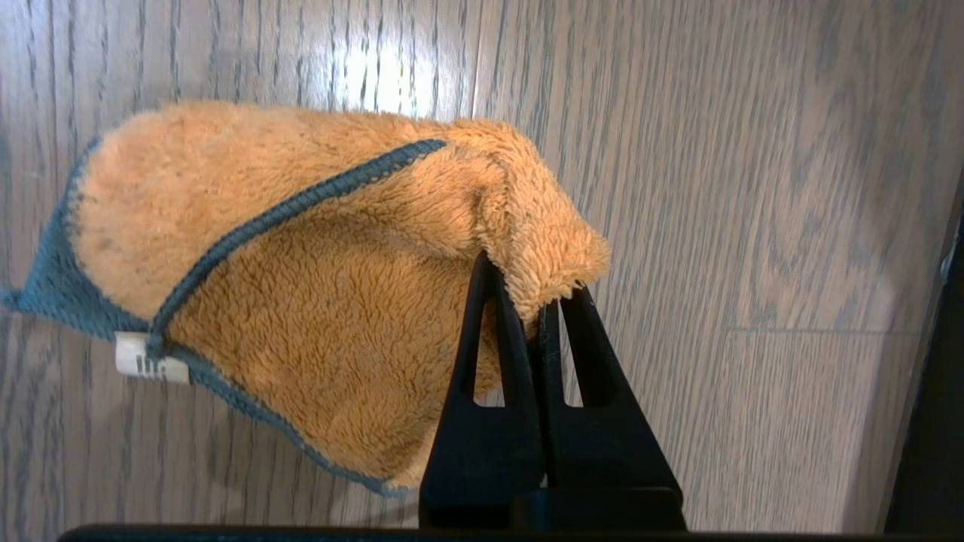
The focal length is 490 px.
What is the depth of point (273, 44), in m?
0.172
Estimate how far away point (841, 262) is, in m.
0.252
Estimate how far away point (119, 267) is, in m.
0.144
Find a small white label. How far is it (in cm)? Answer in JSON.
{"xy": [151, 367], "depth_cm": 15.3}
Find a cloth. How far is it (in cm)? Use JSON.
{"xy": [301, 301], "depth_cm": 15.5}
